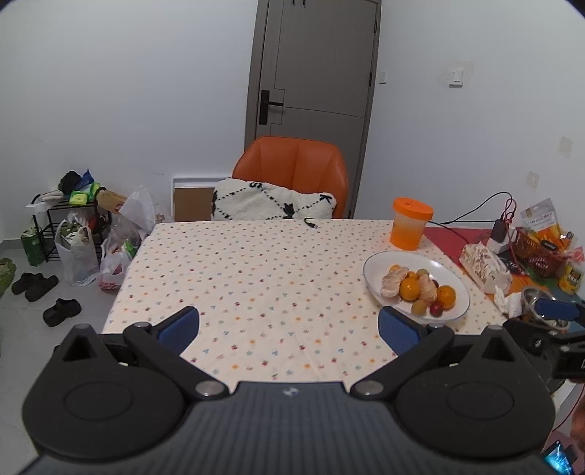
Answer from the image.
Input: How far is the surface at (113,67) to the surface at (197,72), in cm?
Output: Around 58.9 cm.
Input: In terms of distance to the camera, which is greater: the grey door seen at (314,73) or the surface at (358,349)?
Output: The grey door seen at (314,73) lies farther out.
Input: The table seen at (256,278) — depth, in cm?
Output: About 46.4 cm from the camera.
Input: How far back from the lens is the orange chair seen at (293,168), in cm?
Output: That's 110.0 cm.
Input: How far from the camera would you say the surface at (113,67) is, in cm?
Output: The depth is 119.2 cm.
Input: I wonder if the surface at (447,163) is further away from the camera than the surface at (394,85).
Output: No.
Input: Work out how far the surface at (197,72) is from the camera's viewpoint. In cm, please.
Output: Close to 138.3 cm.
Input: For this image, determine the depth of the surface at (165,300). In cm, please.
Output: The depth is 38.3 cm.
